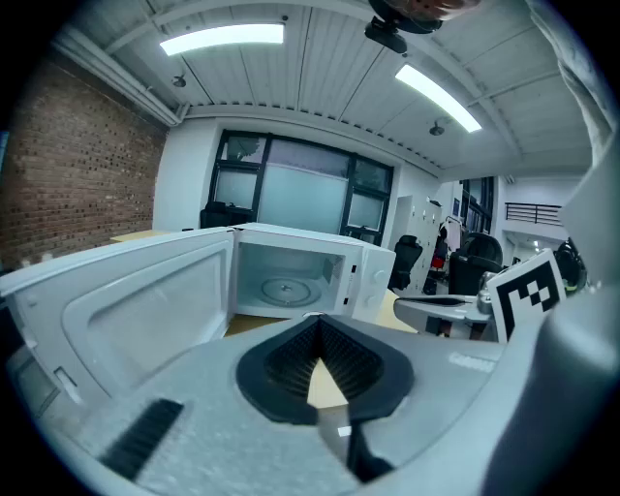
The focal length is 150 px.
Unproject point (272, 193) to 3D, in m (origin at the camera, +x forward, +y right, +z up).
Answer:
(2.370, -0.670, 0.930)

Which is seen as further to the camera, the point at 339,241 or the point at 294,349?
the point at 339,241

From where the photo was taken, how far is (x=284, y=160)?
2310 millimetres

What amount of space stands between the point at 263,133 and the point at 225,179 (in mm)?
1080

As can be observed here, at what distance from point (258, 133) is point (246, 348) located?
308.0 centimetres

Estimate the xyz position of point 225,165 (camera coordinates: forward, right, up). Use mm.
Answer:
(2132, -1509, 1438)

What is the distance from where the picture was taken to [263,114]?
1798 mm

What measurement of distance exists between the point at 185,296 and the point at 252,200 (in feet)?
8.226

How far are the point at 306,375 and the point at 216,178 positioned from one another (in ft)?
9.751

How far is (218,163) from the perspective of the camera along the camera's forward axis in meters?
2.102

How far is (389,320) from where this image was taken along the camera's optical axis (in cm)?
44.5

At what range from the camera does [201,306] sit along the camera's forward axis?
212 millimetres

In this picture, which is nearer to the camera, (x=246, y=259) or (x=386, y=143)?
(x=246, y=259)

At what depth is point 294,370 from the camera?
73 millimetres

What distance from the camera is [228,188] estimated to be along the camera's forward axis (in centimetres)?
225.6

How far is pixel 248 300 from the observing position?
1.243ft

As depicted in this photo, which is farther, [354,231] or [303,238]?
[354,231]

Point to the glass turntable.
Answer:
[283,288]
